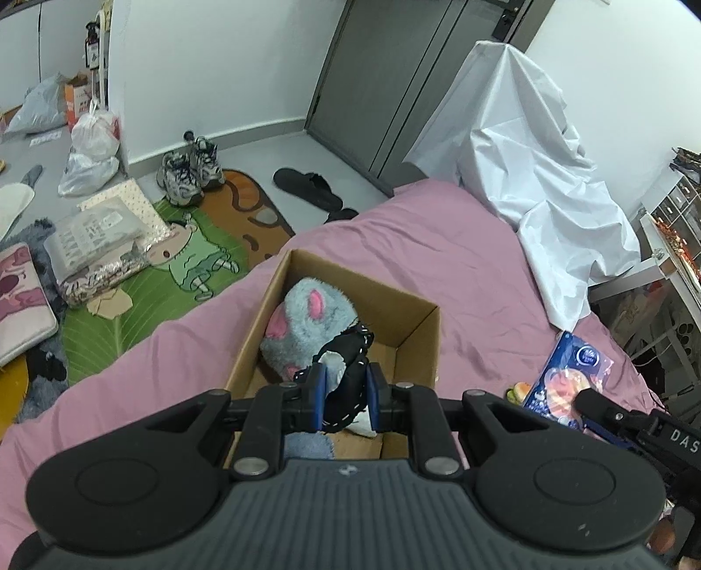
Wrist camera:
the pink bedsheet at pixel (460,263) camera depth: 20 inches.
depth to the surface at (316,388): 4 inches.
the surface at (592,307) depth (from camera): 37 inches.
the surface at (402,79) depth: 42 inches.
